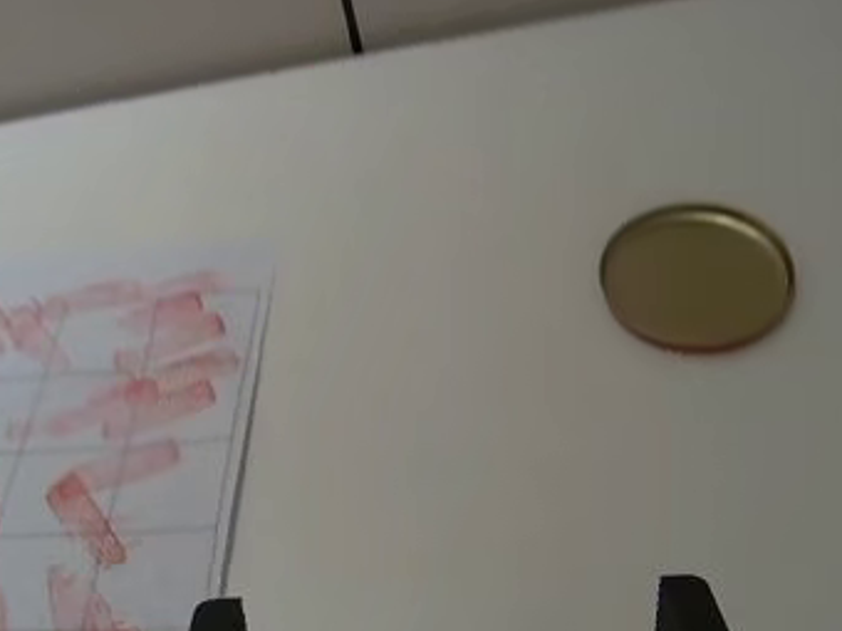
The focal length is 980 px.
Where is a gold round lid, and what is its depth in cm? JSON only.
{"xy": [702, 280], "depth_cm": 33.7}
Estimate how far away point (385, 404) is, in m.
0.328
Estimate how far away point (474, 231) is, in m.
0.367
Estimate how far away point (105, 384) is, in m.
0.349
